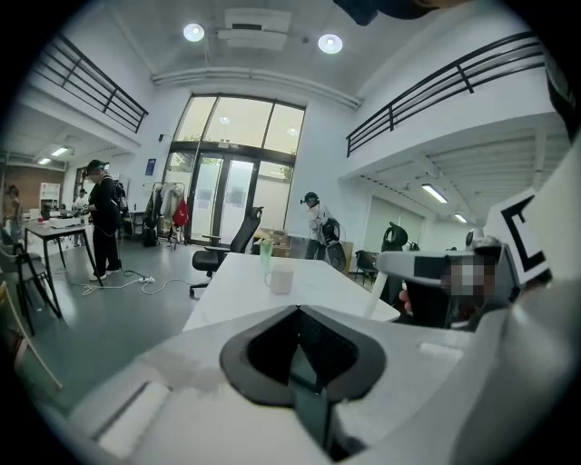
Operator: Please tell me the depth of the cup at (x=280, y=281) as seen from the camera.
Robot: 48.1 cm
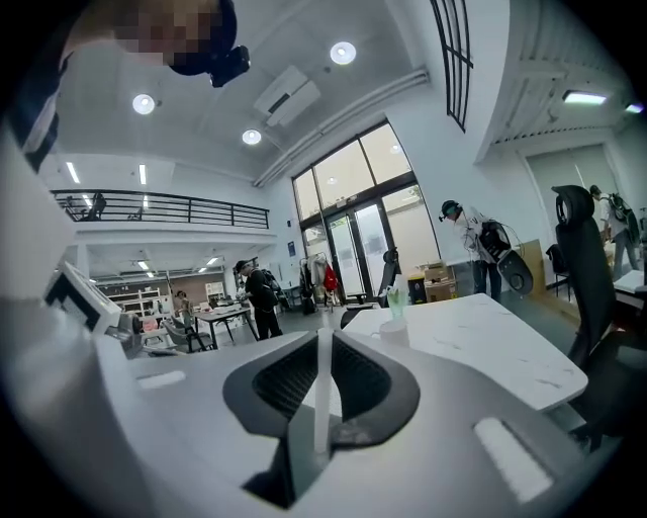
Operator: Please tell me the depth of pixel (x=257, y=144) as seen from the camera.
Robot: 372.3 cm
